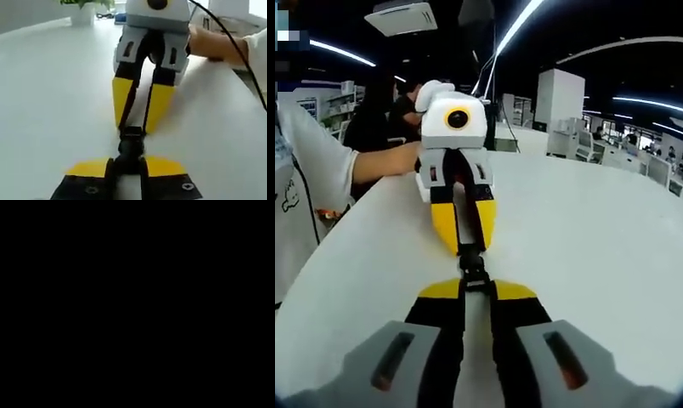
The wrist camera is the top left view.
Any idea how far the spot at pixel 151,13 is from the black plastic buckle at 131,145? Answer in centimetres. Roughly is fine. About 15 cm apart.
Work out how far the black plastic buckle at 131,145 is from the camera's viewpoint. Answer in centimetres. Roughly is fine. It's about 14 cm away.
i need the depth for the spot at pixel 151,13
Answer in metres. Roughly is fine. 0.19 m.
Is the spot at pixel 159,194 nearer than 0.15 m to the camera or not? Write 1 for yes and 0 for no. 1
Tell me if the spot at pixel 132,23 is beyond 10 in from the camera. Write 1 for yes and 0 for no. 0
